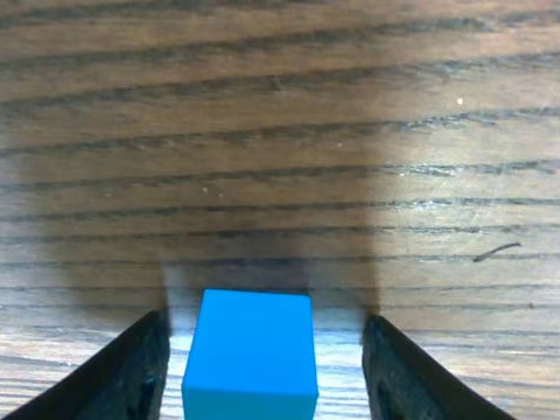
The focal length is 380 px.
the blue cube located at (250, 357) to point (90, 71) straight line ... 62 mm
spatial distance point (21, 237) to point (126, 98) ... 44 mm
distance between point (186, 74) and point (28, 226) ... 52 mm
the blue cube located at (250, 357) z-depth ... 76 mm
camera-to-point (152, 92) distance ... 70 mm
